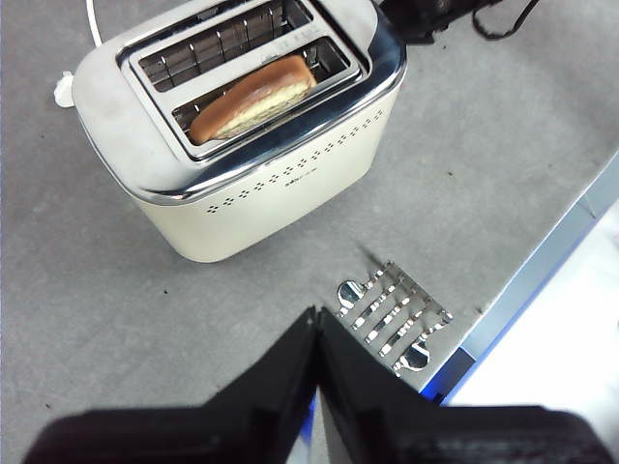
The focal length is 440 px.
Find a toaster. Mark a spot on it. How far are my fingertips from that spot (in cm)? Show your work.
Where the fingertips would meet: at (320, 338), depth: about 12.3 cm
Toaster: at (216, 195), depth: about 31.5 cm
Ahead = object depth - fingertip depth = 31.5 - 12.3 = 19.2 cm
Right of the fingertips: about -7.3 cm
Down from the fingertips: about -5.6 cm
Distance = sqrt(ahead^2 + right^2 + down^2) = sqrt(19.2^2 + (-7.3)^2 + (-5.6)^2) = 21.3 cm
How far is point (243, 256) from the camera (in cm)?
47.2
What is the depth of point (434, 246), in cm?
49.0
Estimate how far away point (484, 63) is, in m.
0.576
